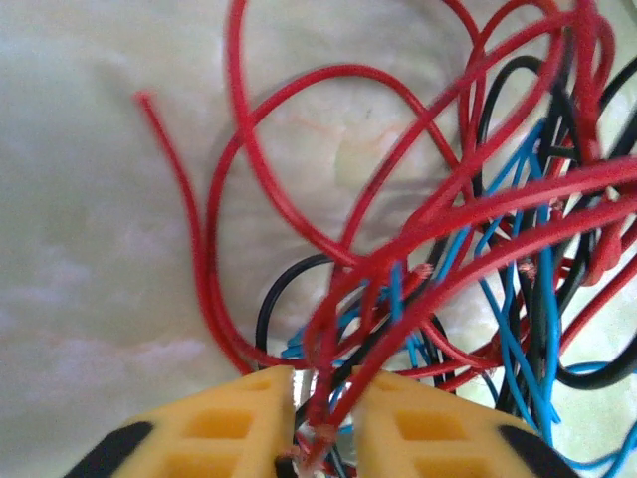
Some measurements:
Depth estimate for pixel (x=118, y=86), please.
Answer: Maybe 9.6 cm.
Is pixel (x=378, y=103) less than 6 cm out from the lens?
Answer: no
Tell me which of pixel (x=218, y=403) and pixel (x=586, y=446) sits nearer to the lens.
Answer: Pixel (x=218, y=403) is nearer.
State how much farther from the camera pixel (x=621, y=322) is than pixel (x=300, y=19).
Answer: Something like 7.1 cm.
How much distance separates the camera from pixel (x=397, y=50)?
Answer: Its depth is about 12.8 cm.
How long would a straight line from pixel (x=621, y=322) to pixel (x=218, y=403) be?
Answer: That's roughly 19.9 cm.
